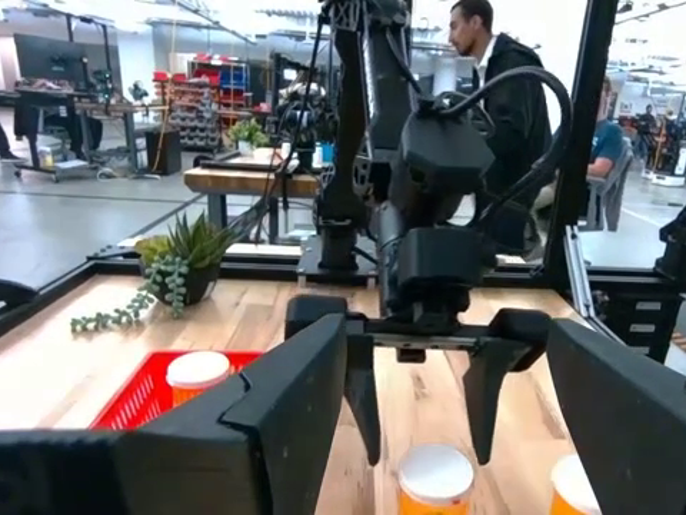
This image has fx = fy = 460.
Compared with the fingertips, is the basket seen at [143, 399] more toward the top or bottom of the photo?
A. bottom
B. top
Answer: A
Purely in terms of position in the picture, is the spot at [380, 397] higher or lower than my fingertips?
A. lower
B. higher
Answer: A
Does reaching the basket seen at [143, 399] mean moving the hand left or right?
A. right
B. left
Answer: B
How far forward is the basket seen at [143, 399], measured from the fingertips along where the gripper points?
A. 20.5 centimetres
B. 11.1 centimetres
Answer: A
